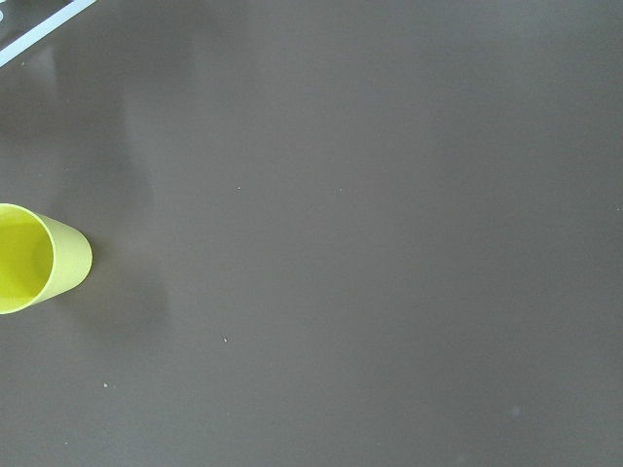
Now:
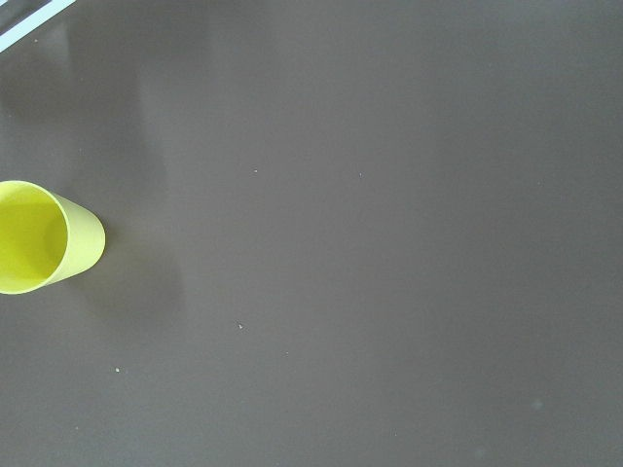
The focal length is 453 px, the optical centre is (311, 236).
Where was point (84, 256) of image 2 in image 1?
[70, 274]
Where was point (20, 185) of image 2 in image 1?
[6, 207]
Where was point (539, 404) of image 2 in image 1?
[518, 410]
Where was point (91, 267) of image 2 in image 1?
[77, 284]
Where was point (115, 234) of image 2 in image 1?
[101, 251]
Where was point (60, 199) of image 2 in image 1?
[46, 220]
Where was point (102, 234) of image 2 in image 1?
[89, 252]
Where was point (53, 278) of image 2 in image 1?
[40, 297]
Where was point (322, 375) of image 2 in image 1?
[306, 386]
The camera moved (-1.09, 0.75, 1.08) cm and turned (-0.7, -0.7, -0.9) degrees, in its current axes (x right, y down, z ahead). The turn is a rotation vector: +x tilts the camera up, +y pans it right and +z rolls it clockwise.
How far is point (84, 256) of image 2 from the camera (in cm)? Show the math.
Match in image 1: (70, 274)
Lens distortion: small
Corrected for the turn = (70, 274) rotated by (0.7, 0.7, 0.9) degrees = (77, 264)
Shift in y = 264 - 256 = 8 px, too small to triangulate
Depth by eye ≈ 34.1 cm
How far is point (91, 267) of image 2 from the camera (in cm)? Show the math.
Match in image 1: (77, 284)
Lens distortion: small
Corrected for the turn = (77, 284) rotated by (0.7, 0.7, 0.9) degrees = (84, 275)
Shift in y = 275 - 267 = 8 px, too small to triangulate
Depth by eye ≈ 37.9 cm
